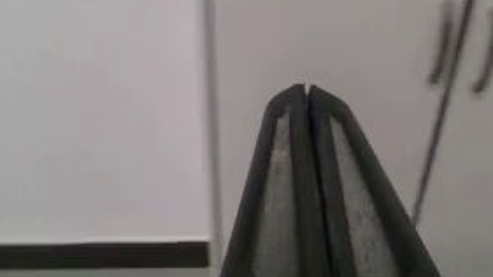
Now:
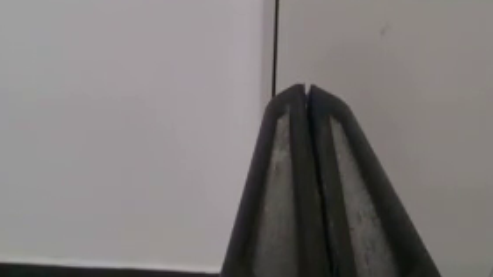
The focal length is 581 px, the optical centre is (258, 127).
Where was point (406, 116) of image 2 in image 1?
[330, 65]
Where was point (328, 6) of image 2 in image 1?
out of view
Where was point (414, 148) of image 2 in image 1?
[340, 95]
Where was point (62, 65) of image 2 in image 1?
[21, 47]
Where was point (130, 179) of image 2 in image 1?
[91, 156]
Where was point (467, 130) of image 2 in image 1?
[384, 77]
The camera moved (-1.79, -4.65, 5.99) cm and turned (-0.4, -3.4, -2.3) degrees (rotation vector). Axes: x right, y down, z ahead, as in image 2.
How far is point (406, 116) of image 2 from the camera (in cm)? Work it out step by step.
Same point in image 1: (330, 65)
Lens distortion: small
Without the rotation = (330, 65) rotated by (0.4, 3.4, 2.3) degrees = (368, 64)
Disparity in y = 64 - 116 = -52 px
Pixels from centre = 64 - 127 = -63 px
Depth = (focal length · move down - pixels from centre · move ahead) / disparity = (581 · (-4.65) - (-63) · 5.99) / (-52) = (-2701.65 - (-377.37)) / (-52) = -2324.28 / (-52) = 44.7 cm
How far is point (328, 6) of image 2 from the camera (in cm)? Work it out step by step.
Same point in image 1: out of view, so can't triangulate
Estimated depth ≈ 38.9 cm
